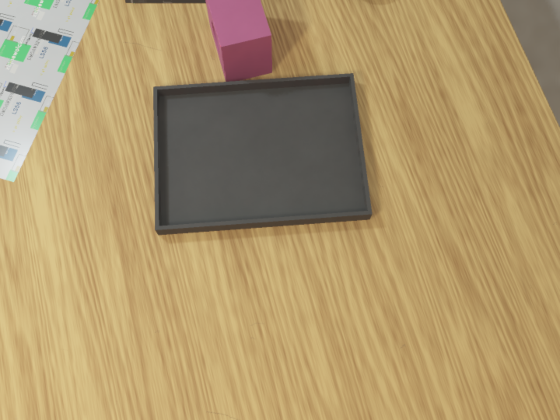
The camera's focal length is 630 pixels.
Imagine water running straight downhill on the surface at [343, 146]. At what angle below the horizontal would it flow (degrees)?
0 degrees.
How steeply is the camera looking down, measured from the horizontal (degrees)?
71 degrees.
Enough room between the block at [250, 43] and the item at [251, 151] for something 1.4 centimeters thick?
No.
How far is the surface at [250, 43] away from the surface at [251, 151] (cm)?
9.2 centimeters.
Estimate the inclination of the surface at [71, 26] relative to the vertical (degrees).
90 degrees.
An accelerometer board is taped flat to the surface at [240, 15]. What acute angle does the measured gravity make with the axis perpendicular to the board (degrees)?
0 degrees.
